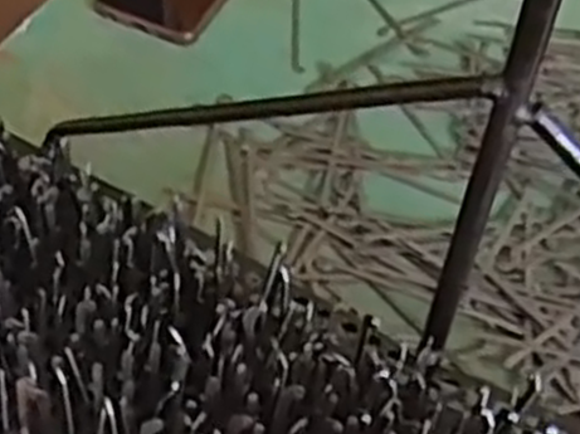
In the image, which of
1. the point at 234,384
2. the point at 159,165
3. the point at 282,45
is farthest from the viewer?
the point at 282,45

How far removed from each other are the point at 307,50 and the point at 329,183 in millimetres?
115

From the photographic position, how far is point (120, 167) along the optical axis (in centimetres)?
59.7

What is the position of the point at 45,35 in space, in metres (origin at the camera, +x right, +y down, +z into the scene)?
(-0.160, -0.119, 0.649)

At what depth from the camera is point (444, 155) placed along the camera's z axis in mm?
603

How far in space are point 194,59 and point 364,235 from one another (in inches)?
6.87

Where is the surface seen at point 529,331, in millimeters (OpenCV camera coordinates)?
(122, 59, 527)

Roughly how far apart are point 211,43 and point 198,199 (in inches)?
5.10

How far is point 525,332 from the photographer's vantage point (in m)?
0.53

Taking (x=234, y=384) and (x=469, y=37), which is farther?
(x=469, y=37)

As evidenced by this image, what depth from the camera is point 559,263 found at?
0.56 m

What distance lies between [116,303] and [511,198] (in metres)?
0.28

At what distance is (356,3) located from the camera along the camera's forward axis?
0.69 m

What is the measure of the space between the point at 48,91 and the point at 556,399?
347 millimetres

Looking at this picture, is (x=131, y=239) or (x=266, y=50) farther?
(x=266, y=50)

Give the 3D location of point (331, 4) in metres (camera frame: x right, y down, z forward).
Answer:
(0.028, -0.144, 0.684)

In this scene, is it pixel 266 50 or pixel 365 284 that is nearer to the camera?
pixel 365 284

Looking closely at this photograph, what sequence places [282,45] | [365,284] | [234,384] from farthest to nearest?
[282,45], [365,284], [234,384]

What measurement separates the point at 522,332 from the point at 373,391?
0.18 meters

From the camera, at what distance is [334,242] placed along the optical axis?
56.3cm

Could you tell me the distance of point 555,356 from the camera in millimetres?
521

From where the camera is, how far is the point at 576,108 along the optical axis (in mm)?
632

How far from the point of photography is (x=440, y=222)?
570mm
